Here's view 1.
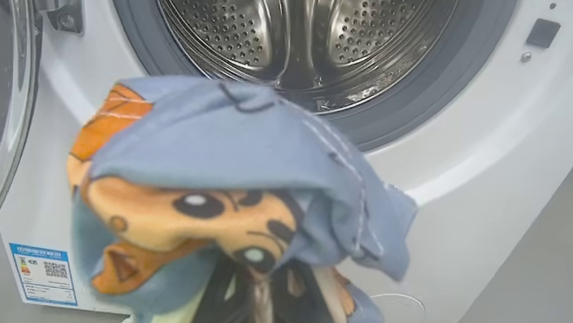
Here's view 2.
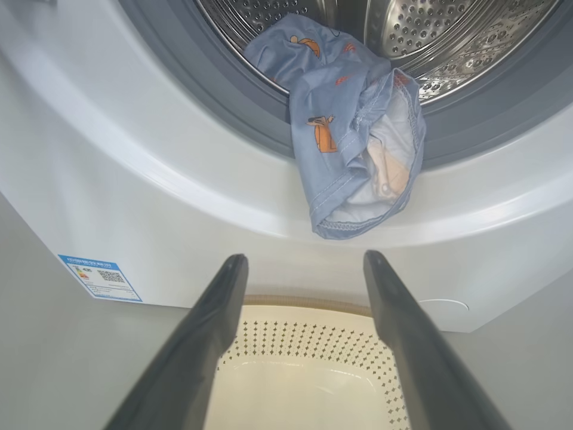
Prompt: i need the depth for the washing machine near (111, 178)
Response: 0.231m

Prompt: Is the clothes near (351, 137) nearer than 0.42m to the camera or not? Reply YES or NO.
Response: YES

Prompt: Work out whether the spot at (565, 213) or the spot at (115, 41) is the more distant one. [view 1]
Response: the spot at (565, 213)

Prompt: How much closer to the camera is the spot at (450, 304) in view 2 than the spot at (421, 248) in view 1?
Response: 0.105m

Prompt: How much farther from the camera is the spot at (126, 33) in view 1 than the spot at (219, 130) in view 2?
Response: 0.128m

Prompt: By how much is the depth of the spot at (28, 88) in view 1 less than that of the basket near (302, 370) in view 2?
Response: 0.201m

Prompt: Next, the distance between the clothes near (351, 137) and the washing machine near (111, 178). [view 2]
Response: 0.182m

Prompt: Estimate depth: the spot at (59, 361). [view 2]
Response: 0.390m

